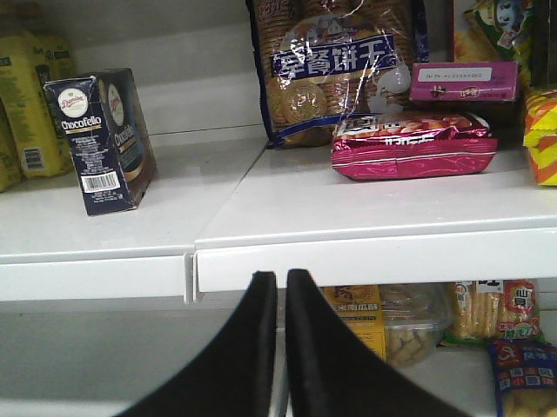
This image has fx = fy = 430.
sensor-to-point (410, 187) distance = 33 cm.
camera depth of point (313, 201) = 34 cm.
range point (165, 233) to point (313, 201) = 12 cm.
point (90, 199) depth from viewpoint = 39 cm.
